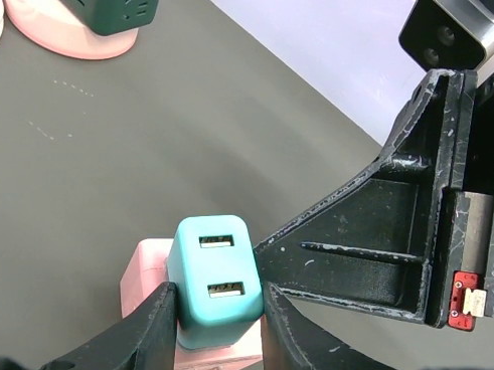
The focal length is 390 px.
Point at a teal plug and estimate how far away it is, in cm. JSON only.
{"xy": [213, 283], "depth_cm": 12.9}
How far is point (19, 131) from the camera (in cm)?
24.8
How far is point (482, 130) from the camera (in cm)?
14.8
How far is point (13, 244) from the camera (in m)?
0.215
